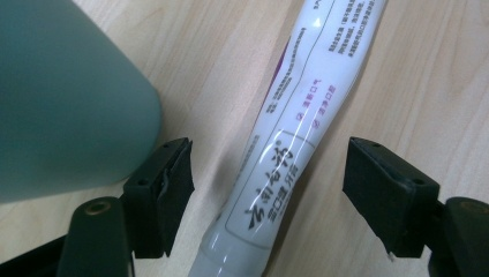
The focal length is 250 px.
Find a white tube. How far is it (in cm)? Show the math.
Position in the image: (288, 143)
Endpoints: (255, 125), (314, 150)
Apparent span = √((314 − 255)² + (150 − 125)²) = 64 px
Physical span ≈ 2.8 cm
Depth = focal length × physical span / apparent span = 250 × 2.8 / 64 = 10.9 cm
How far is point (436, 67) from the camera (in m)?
0.128
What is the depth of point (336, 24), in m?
0.117
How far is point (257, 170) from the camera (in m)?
0.100
